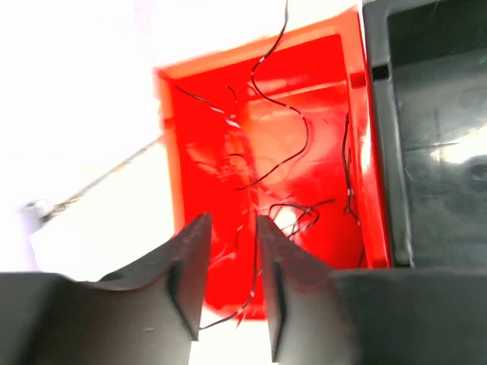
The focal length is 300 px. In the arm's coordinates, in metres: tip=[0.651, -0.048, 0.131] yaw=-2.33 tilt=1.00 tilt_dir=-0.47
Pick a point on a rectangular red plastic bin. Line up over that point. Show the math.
Rectangular red plastic bin: pixel (315, 72)
Spot straight below the gripper: (286, 211)
Offset right in the picture ≈ 0.033 m
Offset up in the picture ≈ 0.090 m
Picture right, in the arm's axes = (cos(yaw), sin(yaw)) = (cos(-2.33), sin(-2.33)) = (-0.688, -0.725)
Picture up, in the arm's axes = (-sin(yaw), cos(yaw)) = (0.725, -0.688)
Move = offset right × picture right + offset up × picture up = 0.033 × (-0.688, -0.725) + 0.090 × (0.725, -0.688) = (0.043, -0.086) m
New position = tip + move = (0.651, -0.048) + (0.043, -0.086) = (0.694, -0.134) m
Distance to move = √(0.043² + (-0.086)²) = 0.096 m
Lined up before the move (within 0.02 m)? 0.096 ≥ 0.02, so no
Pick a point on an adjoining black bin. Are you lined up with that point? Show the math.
Adjoining black bin: pixel (427, 45)
Spot straight below the gripper: (286, 211)
Offset right in the picture ≈ 0.094 m
Offset up in the picture ≈ 0.095 m
Picture right, in the arm's axes = (cos(yaw), sin(yaw)) = (cos(-2.33), sin(-2.33)) = (-0.688, -0.725)
Picture up, in the arm's axes = (-sin(yaw), cos(yaw)) = (0.725, -0.688)
Move = offset right × picture right + offset up × picture up = 0.094 × (-0.688, -0.725) + 0.095 × (0.725, -0.688) = (0.004, -0.134) m
New position = tip + move = (0.651, -0.048) + (0.004, -0.134) = (0.655, -0.182) m
Distance to move = √(0.004² + (-0.134)²) = 0.134 m
Lined up (within 0.02 m)? 0.134 ≥ 0.02, so no
